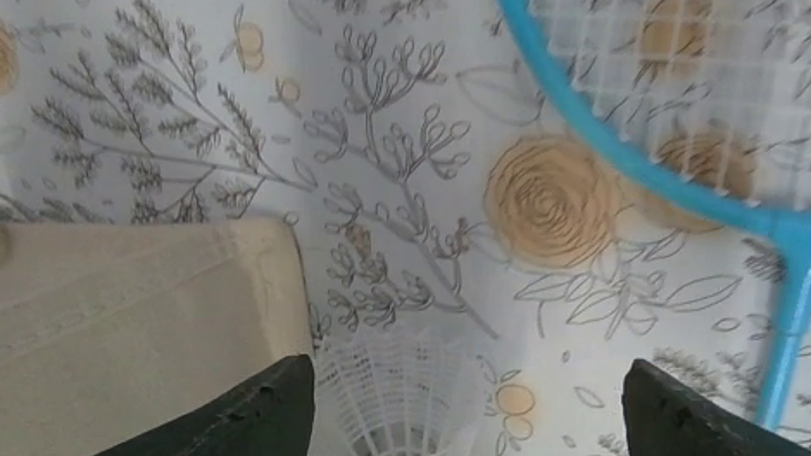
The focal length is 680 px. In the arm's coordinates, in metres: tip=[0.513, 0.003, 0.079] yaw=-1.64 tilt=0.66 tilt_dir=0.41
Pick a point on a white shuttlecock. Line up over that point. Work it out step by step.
White shuttlecock: pixel (399, 396)
Spot straight below the gripper: (534, 294)
Gap right in the picture ≈ -0.047 m
Gap up in the picture ≈ -0.043 m
Picture right, in the arm's axes = (cos(yaw), sin(yaw)) = (cos(-1.64), sin(-1.64)) = (-0.069, -0.998)
Picture up, in the arm's axes = (-sin(yaw), cos(yaw)) = (0.998, -0.069)
Move = gap right × picture right + gap up × picture up = -0.047 × (-0.069, -0.998) + (-0.043) × (0.998, -0.069) = (-0.040, 0.050) m
Target = tip + move = (0.513, 0.003) + (-0.040, 0.050) = (0.473, 0.053) m
Distance to move = √((-0.040)² + 0.050²) = 0.064 m
Already lined up (within 0.02 m)? 0.064 ≥ 0.02, so no
